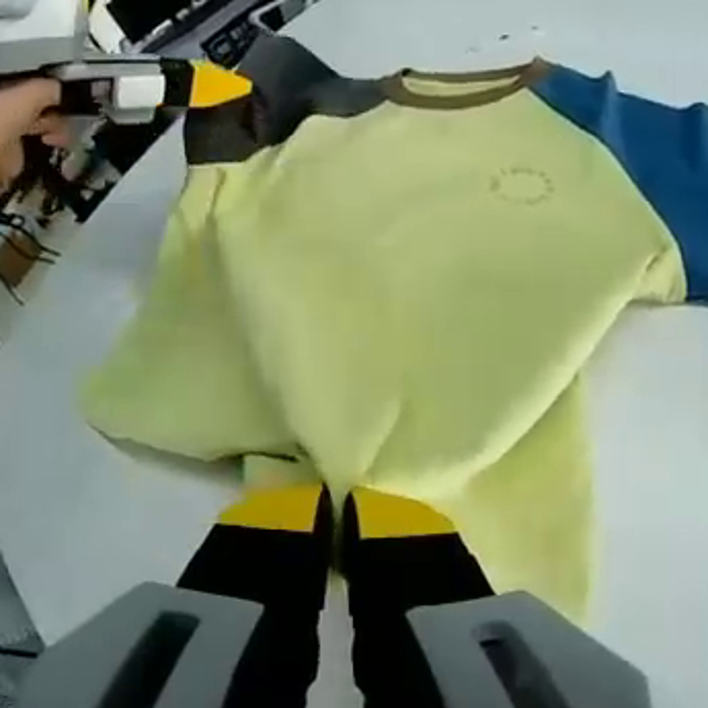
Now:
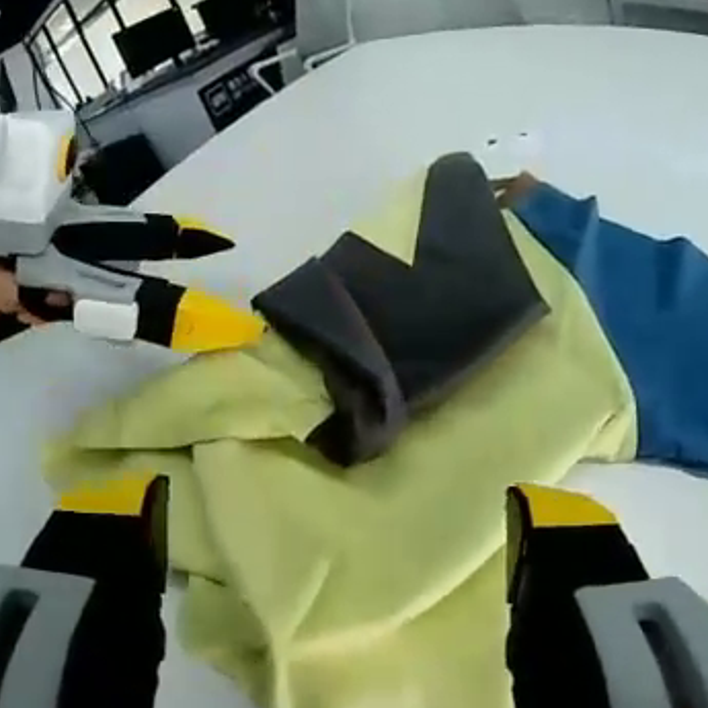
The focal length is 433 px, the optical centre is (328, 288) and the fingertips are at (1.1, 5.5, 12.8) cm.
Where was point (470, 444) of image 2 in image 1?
[519, 289]
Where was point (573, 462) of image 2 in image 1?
[623, 305]
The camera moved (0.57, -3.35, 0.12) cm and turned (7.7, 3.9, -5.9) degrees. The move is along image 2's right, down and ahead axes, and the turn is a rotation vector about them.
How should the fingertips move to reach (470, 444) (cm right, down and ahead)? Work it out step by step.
Same point in image 1: (519, 289)
Lens distortion: too large to triangulate
Depth ≈ 17.2 cm
Right of the camera ≈ 6.2 cm
Down from the camera ≈ 6.7 cm
From the fingertips = (right, down, depth) - fingertips = (6.2, 6.7, 17.2) - (1.1, 5.5, 12.8) = (5.1, 1.2, 4.4) cm
Between the fingers? no
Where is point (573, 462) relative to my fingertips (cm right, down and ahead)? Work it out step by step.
Same point in image 1: (623, 305)
Lens distortion: too large to triangulate
Depth ≈ 13.9 cm
Right of the camera ≈ 9.5 cm
Down from the camera ≈ 6.8 cm
From the fingertips = (right, down, depth) - fingertips = (9.5, 6.8, 13.9) - (1.1, 5.5, 12.8) = (8.4, 1.3, 1.1) cm
Between the fingers? no
